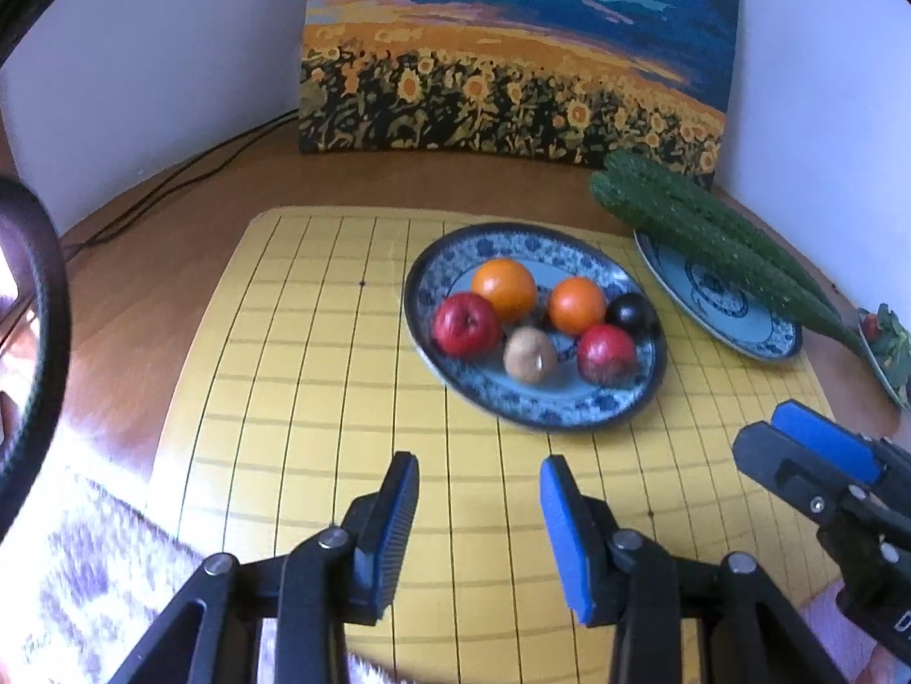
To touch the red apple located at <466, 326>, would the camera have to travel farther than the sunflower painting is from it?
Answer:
no
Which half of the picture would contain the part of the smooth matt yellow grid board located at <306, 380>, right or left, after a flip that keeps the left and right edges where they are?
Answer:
left
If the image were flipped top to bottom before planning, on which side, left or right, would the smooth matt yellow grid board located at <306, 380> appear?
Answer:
left
